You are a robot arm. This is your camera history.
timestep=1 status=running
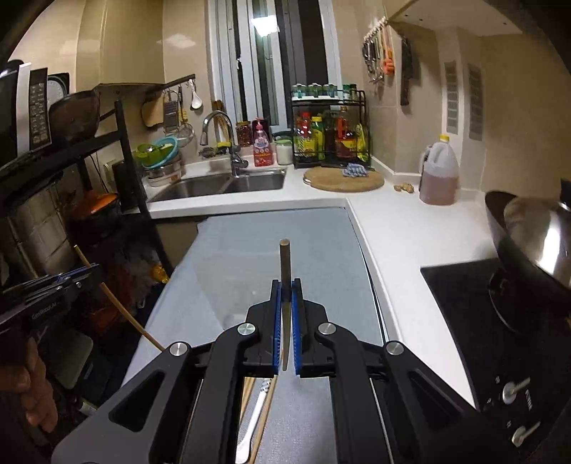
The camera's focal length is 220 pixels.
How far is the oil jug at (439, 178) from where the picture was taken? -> about 592 mm
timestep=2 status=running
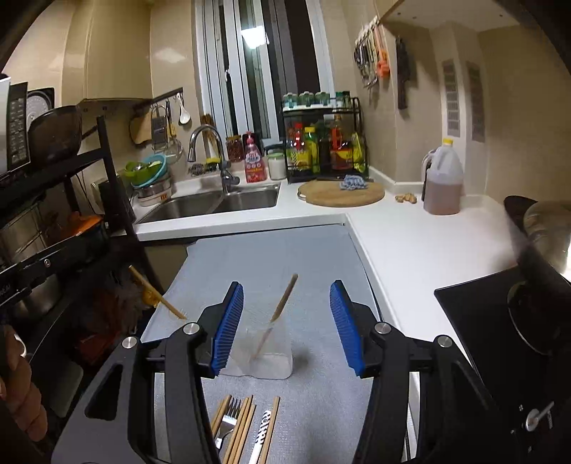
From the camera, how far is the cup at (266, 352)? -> about 262 mm
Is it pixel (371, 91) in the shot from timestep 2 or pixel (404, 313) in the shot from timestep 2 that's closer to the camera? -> pixel (404, 313) in the shot from timestep 2
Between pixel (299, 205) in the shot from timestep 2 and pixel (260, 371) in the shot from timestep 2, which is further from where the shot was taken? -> pixel (299, 205) in the shot from timestep 2
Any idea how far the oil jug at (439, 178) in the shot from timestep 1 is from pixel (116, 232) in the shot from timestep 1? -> about 1205 mm
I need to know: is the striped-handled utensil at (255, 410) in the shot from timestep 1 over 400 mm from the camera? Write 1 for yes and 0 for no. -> 0
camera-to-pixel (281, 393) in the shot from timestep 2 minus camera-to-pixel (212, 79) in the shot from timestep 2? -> about -791 mm
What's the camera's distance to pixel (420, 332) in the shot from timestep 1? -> about 274 mm
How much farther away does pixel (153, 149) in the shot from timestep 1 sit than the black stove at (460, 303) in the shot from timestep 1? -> about 783 mm
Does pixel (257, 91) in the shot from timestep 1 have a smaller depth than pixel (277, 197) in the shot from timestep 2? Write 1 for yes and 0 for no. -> 0
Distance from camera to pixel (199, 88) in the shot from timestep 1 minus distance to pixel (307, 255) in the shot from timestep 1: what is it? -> about 477 mm
